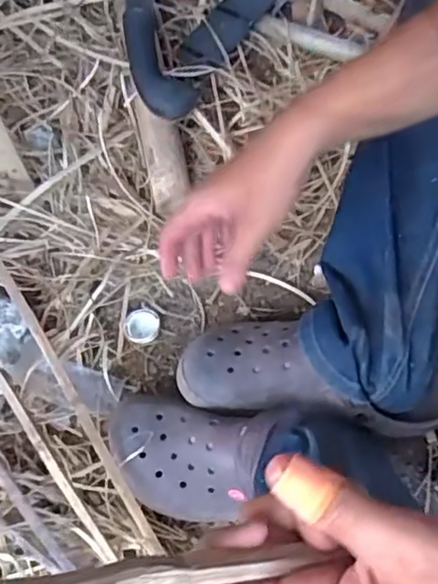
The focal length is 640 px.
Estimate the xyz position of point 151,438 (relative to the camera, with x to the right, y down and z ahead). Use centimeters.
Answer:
(-6.5, 14.0, 59.9)

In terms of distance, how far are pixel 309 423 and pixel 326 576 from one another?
0.392 meters

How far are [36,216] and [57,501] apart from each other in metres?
0.297

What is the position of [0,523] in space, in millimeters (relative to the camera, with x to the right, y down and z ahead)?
(-203, 215, 573)

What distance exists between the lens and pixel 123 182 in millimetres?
742

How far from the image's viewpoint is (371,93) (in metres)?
0.424

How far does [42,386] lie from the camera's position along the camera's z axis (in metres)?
0.654

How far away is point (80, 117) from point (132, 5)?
0.144 meters

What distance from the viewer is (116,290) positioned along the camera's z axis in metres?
0.704

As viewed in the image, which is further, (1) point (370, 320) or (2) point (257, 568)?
(1) point (370, 320)

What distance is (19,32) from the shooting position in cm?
76.4

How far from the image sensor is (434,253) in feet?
1.899

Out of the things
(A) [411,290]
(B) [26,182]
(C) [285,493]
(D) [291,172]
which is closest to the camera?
(C) [285,493]

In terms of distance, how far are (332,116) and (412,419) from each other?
0.349 metres

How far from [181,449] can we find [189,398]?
0.051m

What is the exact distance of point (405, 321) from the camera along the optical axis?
1.966ft

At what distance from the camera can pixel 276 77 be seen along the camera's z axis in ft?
2.764

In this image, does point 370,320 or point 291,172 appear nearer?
point 291,172

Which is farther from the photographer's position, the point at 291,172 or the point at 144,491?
the point at 144,491

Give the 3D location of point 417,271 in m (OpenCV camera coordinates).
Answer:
(0.178, -0.018, 0.587)

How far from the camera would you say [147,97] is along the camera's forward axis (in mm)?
720

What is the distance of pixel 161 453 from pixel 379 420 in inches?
8.59

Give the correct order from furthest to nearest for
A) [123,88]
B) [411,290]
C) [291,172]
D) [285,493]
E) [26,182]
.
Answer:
[123,88] → [26,182] → [411,290] → [291,172] → [285,493]
